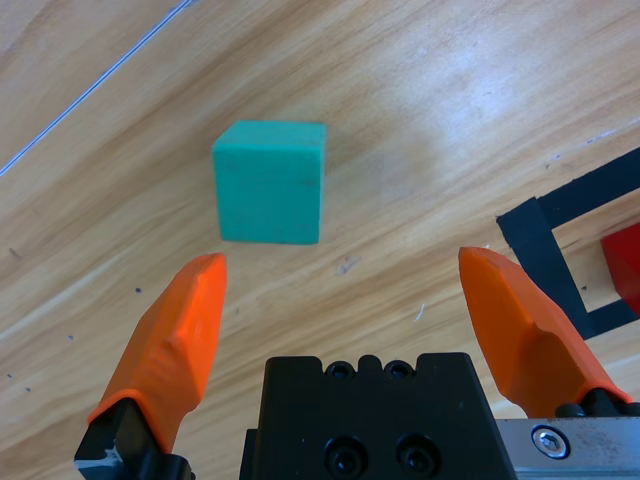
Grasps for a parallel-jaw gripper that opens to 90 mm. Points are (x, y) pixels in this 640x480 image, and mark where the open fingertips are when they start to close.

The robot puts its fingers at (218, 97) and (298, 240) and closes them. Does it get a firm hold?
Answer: Yes

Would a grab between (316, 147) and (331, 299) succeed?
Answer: No

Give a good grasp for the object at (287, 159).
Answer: [[211, 169], [350, 173]]

